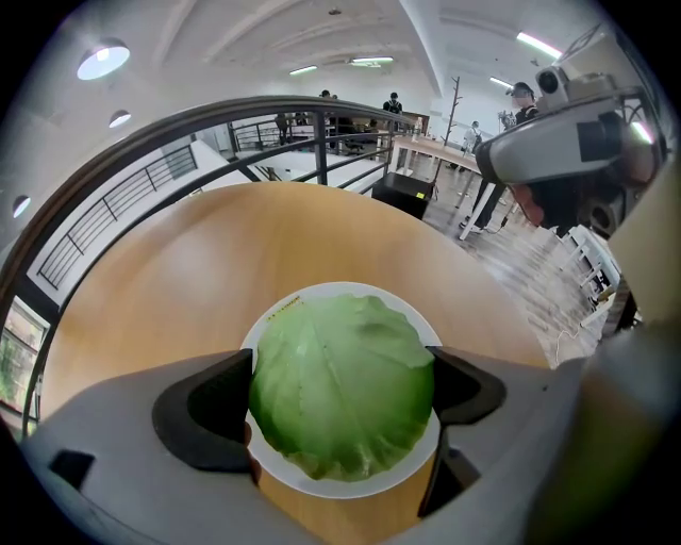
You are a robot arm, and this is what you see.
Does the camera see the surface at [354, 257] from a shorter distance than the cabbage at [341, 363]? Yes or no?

no

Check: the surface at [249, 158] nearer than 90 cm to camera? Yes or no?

yes

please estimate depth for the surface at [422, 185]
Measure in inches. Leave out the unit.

41

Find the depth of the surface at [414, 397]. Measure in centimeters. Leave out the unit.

6

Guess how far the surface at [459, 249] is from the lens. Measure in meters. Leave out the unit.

0.19

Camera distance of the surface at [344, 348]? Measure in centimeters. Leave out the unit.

7

